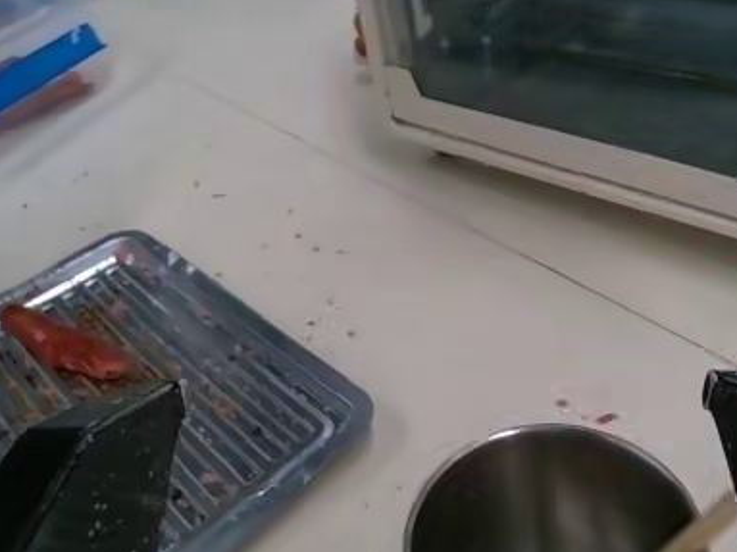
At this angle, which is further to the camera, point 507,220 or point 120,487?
point 507,220

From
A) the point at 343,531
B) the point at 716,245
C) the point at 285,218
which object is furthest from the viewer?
the point at 285,218

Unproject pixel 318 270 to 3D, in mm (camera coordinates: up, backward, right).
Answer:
(3, -397, -25)

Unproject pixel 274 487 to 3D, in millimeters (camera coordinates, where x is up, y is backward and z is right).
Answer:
(-77, -274, -34)

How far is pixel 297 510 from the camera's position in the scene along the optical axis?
271 mm

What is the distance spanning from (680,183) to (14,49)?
0.472 m

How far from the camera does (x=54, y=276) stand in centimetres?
41.5

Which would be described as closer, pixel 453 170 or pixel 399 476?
pixel 399 476

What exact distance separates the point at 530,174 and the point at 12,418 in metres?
0.267

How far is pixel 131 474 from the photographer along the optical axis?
0.084 meters

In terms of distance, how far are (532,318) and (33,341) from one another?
0.765 ft

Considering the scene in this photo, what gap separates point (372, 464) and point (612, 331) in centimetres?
11.9

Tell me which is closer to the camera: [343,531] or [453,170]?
[343,531]

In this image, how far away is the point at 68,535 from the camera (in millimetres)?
69

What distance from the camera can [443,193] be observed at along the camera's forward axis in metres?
0.431

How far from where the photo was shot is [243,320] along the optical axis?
1.170 feet

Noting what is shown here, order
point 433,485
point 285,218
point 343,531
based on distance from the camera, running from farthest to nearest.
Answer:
point 285,218
point 343,531
point 433,485

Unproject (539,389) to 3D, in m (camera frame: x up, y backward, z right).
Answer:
(-0.045, -0.298, 0.069)

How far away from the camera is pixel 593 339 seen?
31.5 cm

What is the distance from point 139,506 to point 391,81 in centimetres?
36.5

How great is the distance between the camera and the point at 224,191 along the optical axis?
48.6cm

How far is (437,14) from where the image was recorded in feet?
1.290

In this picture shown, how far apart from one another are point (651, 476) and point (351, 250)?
254 mm
